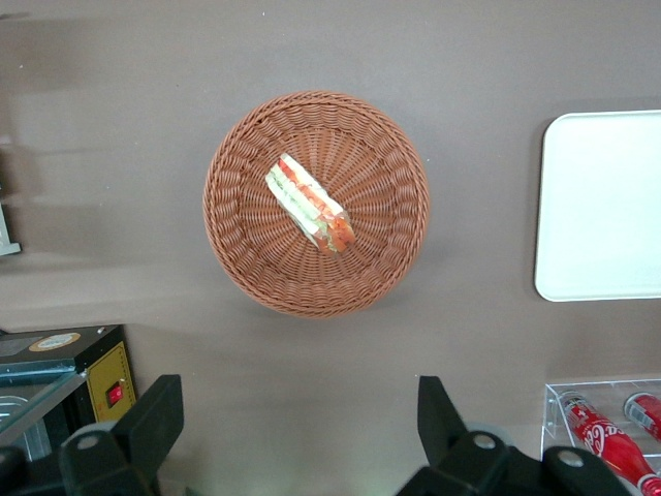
Estimate the camera's range to the red switch near (116,394). I need it in cm. No need to be exact. Answer: From where the picture was taken, the red switch near (116,394) is about 56 cm away.
Work out how far the cream tray near (604,207) is from the camera's viewpoint. I need it in cm. No need to be exact. Answer: The depth at the cream tray near (604,207) is 57 cm.
How far off is the sandwich near (308,203) from whoever took this picture? I need it in cm. No need to be exact. Answer: The distance between the lens and the sandwich near (308,203) is 46 cm.
The round reddish-brown wicker basket near (239,249) is how far from the camera? I need it in cm. No need to be exact. Answer: Seen from the camera, the round reddish-brown wicker basket near (239,249) lies at a depth of 56 cm.
How far is the point at (147,141) from the sandwich near (308,203)? I need it in cm. No need to be exact. Answer: The distance of the point at (147,141) from the sandwich near (308,203) is about 27 cm.
As seen in the photo, which lies farther from the camera: the point at (533,166) or the point at (419,390)? Answer: Of the point at (533,166) and the point at (419,390), the more distant from the viewpoint is the point at (533,166).
What's the camera depth reading for the point at (446,347)? I need it in cm. No need to be exact. Answer: Looking through the camera, the point at (446,347) is about 61 cm away.
